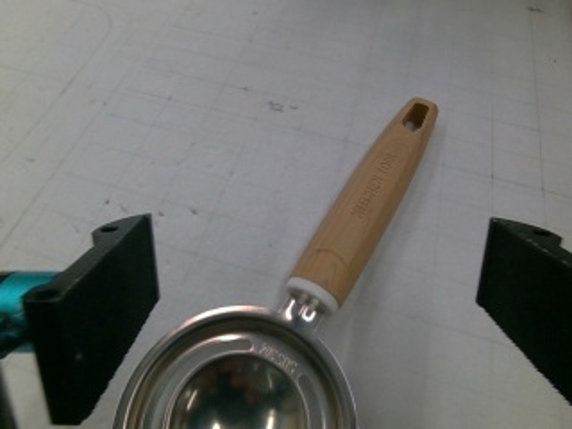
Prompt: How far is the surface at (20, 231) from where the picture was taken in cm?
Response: 16.1 centimeters.

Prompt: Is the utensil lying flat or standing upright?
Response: Lying flat

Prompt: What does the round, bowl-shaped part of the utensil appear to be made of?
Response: It appears to be made of shiny metal, such as stainless steel.

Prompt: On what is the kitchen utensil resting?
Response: The utensil is resting on a pale surface marked with thin lines.

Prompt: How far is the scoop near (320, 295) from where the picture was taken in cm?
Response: 13.3 centimeters.

